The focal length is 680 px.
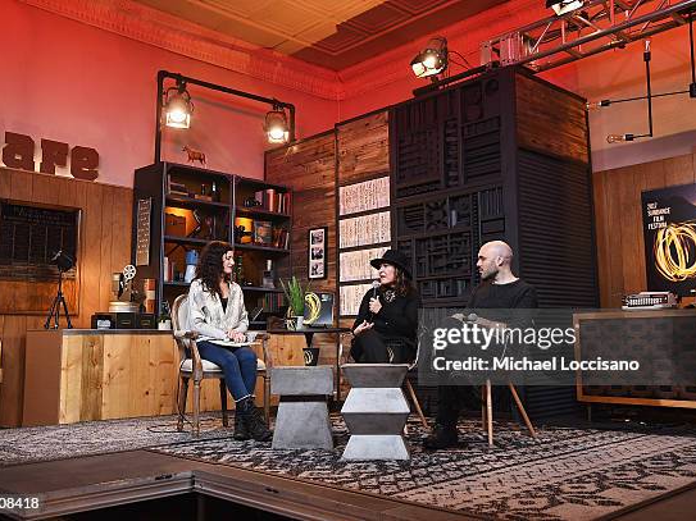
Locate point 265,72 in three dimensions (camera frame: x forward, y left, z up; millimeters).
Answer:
(8585, 1042, 2394)

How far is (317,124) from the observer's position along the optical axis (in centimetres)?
914

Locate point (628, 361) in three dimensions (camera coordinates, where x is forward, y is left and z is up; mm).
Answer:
(5408, -2246, -810)

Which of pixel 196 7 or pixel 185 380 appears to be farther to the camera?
pixel 196 7

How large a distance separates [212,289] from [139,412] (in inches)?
79.2

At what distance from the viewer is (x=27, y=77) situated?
257 inches

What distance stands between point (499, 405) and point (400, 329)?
143 centimetres

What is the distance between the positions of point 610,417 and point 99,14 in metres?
6.33

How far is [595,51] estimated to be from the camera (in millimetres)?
6014

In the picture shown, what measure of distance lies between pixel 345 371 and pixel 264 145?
535 centimetres

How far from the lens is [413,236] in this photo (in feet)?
21.5

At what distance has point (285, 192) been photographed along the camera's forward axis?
26.8 feet

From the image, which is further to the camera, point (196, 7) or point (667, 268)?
point (196, 7)

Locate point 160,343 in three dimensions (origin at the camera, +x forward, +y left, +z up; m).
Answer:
(6.28, 1.74, -0.77)

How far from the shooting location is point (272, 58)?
860cm

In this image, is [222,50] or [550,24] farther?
[222,50]

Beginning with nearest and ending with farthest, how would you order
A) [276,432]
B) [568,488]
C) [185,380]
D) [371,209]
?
[568,488]
[276,432]
[185,380]
[371,209]

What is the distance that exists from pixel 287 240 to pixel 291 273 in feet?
1.33

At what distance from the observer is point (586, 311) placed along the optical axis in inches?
224

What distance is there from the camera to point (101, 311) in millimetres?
6810

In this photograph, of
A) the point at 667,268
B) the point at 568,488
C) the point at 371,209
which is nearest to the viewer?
the point at 568,488

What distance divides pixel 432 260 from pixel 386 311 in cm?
187

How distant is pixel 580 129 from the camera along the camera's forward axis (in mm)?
6565
